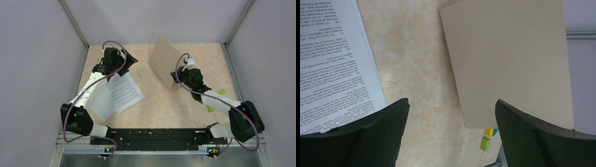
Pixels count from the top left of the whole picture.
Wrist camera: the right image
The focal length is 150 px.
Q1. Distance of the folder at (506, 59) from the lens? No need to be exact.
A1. 12 inches.

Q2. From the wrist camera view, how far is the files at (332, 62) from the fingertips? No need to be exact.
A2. 9 inches.

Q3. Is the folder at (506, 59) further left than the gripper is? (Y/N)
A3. N.

